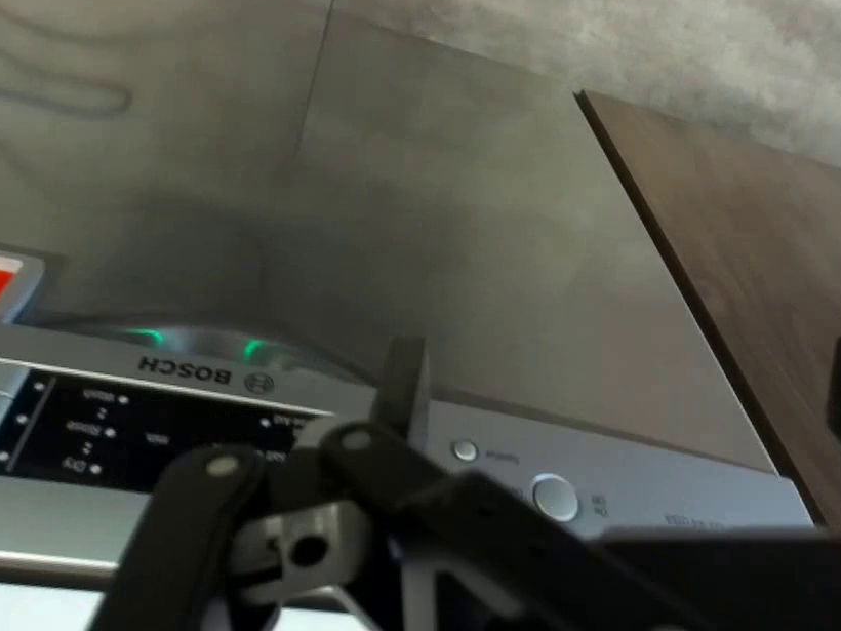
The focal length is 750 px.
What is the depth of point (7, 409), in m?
0.26
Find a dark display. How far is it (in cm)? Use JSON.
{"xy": [159, 421], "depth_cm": 27.9}
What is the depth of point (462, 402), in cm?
36.1
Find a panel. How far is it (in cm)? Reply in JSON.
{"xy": [67, 513], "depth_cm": 24.3}
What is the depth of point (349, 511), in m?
0.11
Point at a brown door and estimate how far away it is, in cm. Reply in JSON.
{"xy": [784, 252], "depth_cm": 68.0}
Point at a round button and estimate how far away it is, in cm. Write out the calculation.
Pixel: (557, 498)
Edges: (532, 485), (579, 509)
Size in pixels = sqrt((579 - 532)^2 + (509 - 485)^2) = 53 px
Physical size: about 2.2 cm
Distance from the camera = focal length * physical size / size in pixels = 750 * 2.2 / 53 = 31.1 cm
